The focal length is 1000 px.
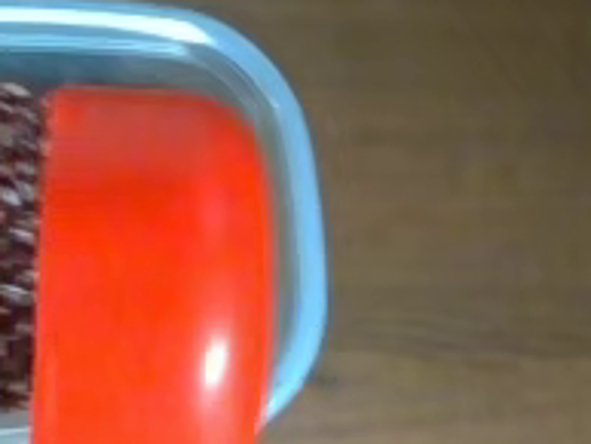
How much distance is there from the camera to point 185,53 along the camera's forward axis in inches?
10.91

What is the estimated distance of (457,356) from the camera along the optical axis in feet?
1.311

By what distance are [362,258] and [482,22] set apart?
0.385 feet

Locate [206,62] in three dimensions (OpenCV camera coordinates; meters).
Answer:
(-0.025, -0.044, 0.281)

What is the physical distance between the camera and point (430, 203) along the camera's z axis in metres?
0.405

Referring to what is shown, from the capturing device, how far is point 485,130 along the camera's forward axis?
16.74 inches

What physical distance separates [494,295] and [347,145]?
84 millimetres

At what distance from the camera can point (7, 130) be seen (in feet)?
0.878

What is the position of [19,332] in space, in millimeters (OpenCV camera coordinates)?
(-74, 30, 261)

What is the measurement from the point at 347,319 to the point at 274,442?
0.054 m

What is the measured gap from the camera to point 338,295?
0.376 meters

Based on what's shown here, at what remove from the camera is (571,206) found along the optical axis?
44.2 cm

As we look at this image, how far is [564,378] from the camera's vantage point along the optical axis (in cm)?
42.5

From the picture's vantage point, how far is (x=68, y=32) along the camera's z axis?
0.847 ft

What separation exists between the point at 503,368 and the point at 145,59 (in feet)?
0.674

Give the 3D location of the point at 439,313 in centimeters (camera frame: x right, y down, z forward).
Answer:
(5.1, 3.5, 39.8)
